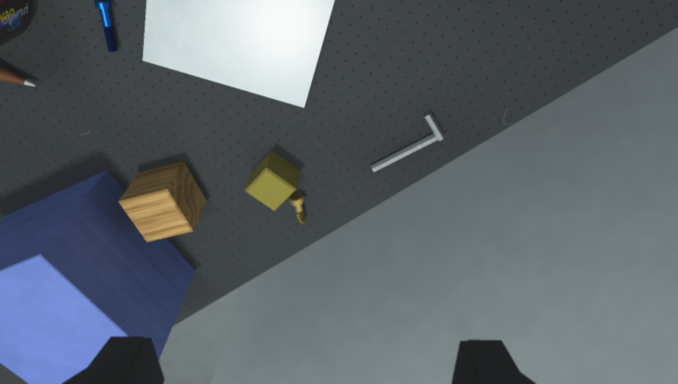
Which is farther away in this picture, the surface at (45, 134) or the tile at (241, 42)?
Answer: surface at (45, 134)
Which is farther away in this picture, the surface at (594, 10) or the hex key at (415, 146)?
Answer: hex key at (415, 146)
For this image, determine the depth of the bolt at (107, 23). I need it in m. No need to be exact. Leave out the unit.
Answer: 0.30
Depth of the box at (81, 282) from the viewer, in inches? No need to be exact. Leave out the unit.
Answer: 12
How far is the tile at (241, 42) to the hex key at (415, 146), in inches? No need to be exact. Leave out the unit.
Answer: 5
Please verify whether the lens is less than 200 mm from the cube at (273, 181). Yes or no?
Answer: no
